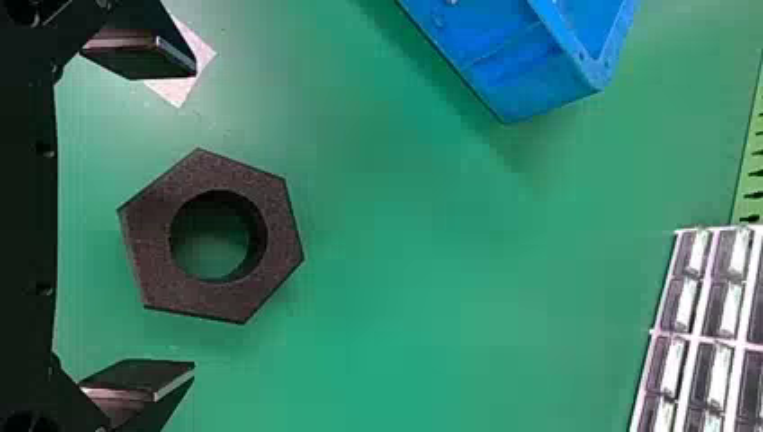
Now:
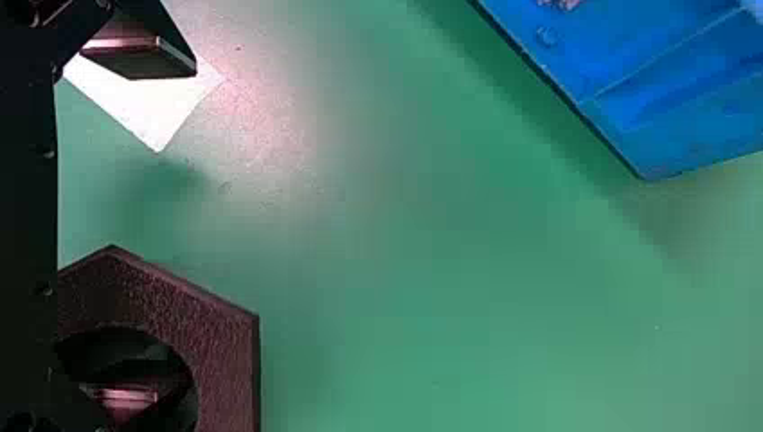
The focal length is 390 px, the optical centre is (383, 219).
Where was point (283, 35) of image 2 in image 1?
[254, 18]
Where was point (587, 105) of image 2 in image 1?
[465, 71]
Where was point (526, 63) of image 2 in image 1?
[425, 38]
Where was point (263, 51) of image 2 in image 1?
[241, 31]
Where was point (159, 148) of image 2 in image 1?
[179, 104]
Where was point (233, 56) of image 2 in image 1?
[220, 36]
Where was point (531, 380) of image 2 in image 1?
[428, 252]
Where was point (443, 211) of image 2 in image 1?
[370, 146]
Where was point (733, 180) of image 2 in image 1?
[562, 123]
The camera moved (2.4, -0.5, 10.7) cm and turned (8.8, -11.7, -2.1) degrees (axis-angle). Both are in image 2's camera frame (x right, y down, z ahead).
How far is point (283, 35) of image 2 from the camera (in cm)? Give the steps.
Same point in image 1: (254, 18)
Lens distortion: small
Without the rotation = (254, 18) rotated by (-8.8, 11.7, 2.1) degrees = (349, 93)
Parallax in x = 349 - 283 = 66 px
Pixels from centre = 349 - 383 = -34 px
Depth = (focal length × move right - pixels from centre × move ahead) / parallax = (390 × 2.4 - (-34) × 10.7) / 66 = (936 - (-363.8)) / 66 = 1299.8 / 66 = 19.7 cm
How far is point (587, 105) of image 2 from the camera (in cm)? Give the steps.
Same point in image 1: (465, 71)
Lens distortion: small
Without the rotation = (465, 71) rotated by (-8.8, 11.7, 2.1) degrees = (552, 134)
Parallax in x = 552 - 587 = -35 px
Pixels from centre = 552 - 383 = 169 px
Depth = (focal length × move right - pixels from centre × move ahead) / parallax = (390 × 2.4 - 169 × 10.7) / (-35) = (936 - 1808.3) / (-35) = -872.3 / (-35) = 24.9 cm
